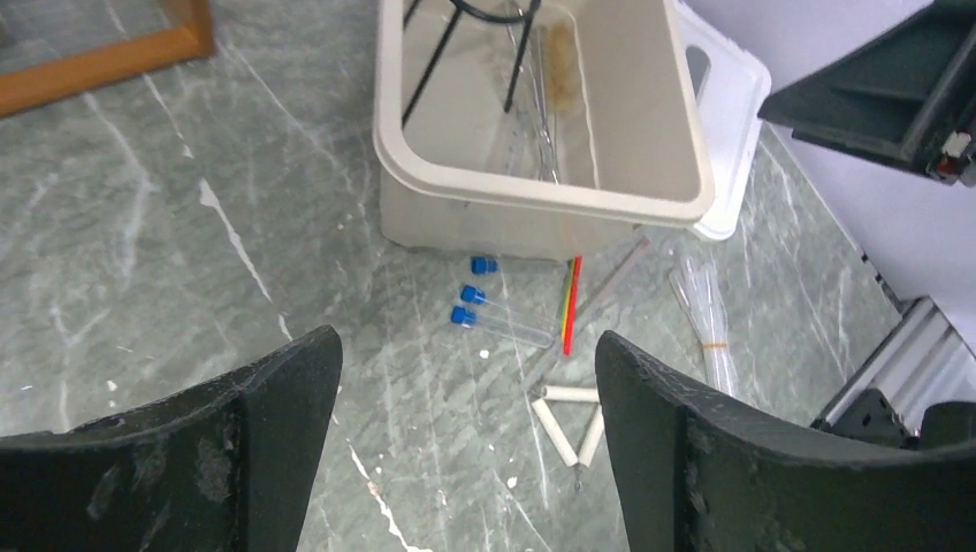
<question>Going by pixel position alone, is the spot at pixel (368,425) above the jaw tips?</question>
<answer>no</answer>
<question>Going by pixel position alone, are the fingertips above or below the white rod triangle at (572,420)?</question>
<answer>above</answer>
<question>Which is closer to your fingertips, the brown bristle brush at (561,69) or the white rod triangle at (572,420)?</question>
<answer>the white rod triangle</answer>
